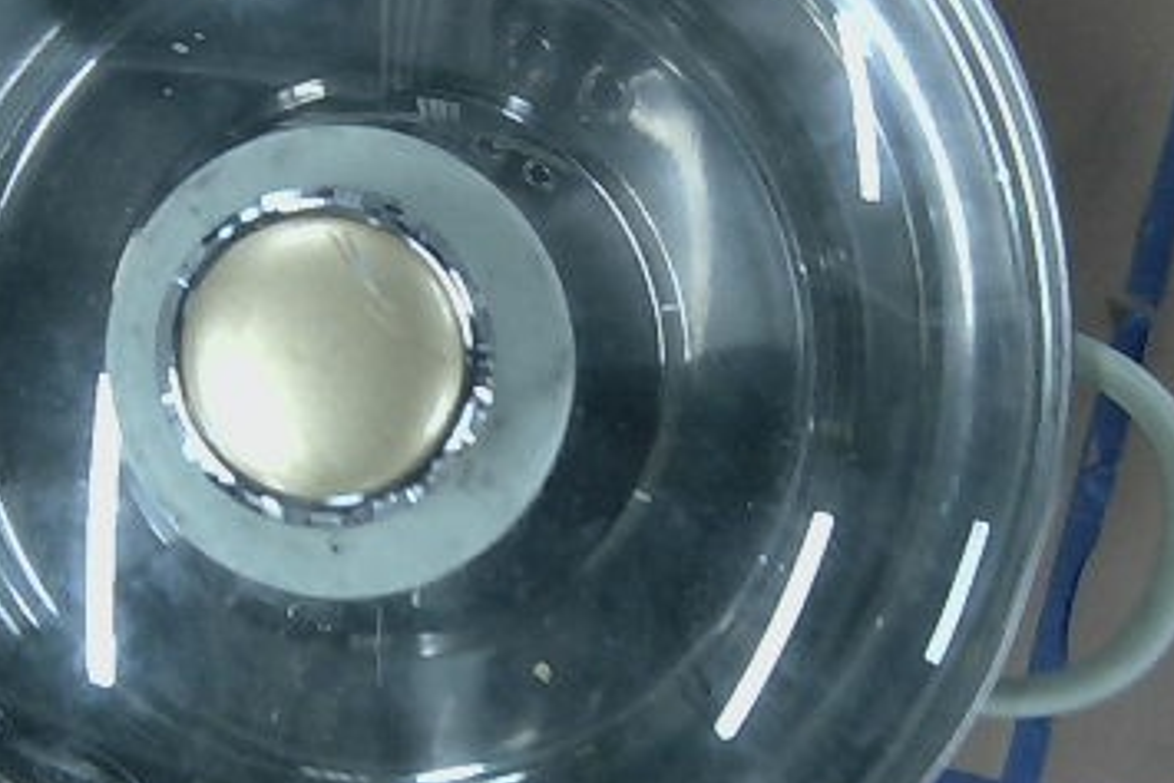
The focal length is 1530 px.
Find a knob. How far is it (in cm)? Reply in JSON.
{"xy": [319, 358], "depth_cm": 20.1}
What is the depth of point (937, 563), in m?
0.273
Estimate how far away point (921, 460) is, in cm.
27.8
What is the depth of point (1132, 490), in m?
0.399
